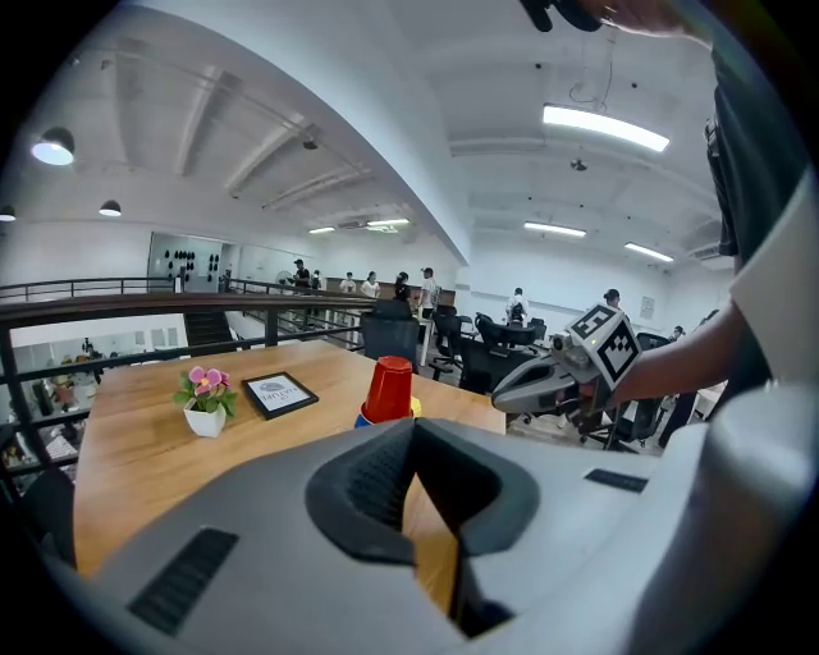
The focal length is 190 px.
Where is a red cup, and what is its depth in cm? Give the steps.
Position in the image: (388, 401)
Edge pixels: (370, 389), (411, 389)
Size in the image = 411 - 370 = 41 px
True size: about 5.0 cm
Depth = focal length * true size / size in the image = 190 * 5.0 / 41 = 23.2 cm
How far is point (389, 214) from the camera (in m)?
4.527
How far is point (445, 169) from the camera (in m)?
2.338
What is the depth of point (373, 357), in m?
1.463
